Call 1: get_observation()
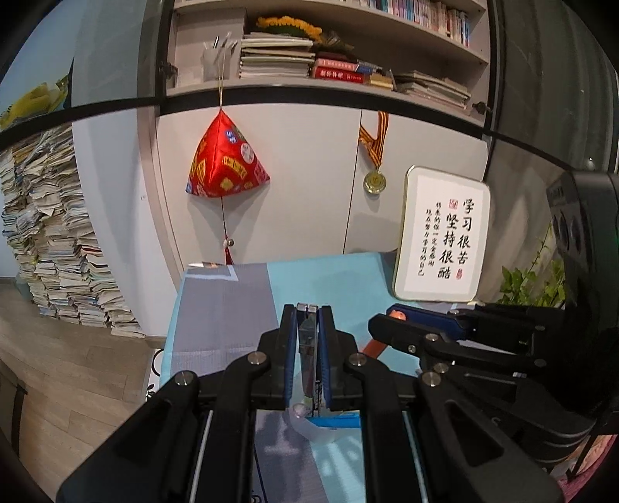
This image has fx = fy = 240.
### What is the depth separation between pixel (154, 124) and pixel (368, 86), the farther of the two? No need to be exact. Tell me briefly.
Something like 0.07 metres.

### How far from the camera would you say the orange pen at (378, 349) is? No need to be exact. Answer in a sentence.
That's 0.15 metres.

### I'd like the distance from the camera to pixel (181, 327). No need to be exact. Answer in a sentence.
It's about 0.32 metres away.

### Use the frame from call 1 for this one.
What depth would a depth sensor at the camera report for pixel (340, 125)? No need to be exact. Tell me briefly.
0.53 metres from the camera.

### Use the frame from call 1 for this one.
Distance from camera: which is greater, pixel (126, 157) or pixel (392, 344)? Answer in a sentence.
Pixel (126, 157), it's more distant.

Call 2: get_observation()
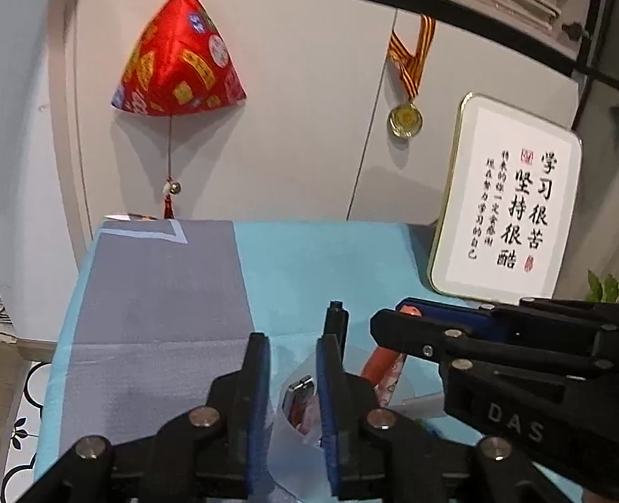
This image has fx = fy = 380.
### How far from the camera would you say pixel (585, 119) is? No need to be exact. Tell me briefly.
Depth: 0.73 metres.

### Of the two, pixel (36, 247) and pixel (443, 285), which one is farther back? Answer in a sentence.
Pixel (36, 247) is deeper.

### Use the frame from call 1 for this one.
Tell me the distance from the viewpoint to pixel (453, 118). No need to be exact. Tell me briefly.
About 0.57 metres from the camera.

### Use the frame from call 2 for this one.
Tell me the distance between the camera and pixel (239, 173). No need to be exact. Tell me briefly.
0.65 metres.

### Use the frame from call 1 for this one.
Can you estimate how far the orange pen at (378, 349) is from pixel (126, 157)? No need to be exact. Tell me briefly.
Just about 0.61 metres.

